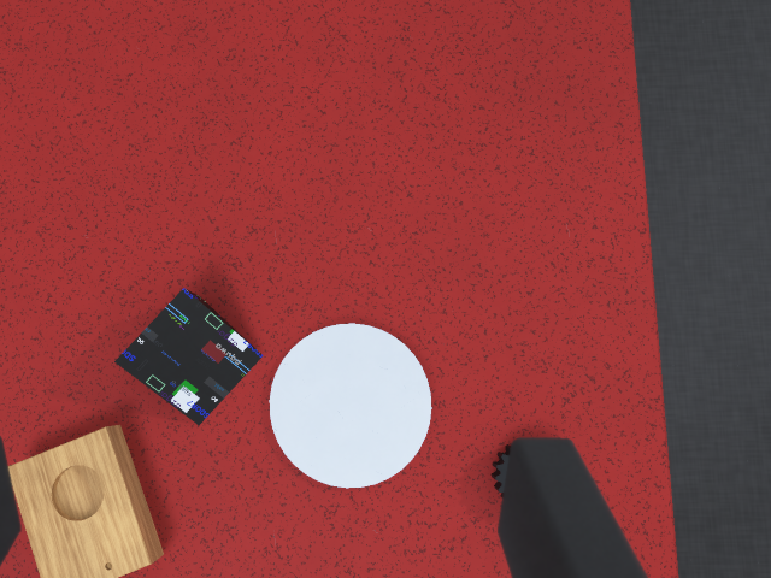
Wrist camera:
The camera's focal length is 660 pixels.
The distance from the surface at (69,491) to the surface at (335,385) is 6.9in.
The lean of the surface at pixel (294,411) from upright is 90 deg.
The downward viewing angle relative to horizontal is 81 deg.
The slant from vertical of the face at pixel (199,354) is 59 deg.
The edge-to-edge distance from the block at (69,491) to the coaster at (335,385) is 3.6in.
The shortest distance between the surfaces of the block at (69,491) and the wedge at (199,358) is 1.3in.
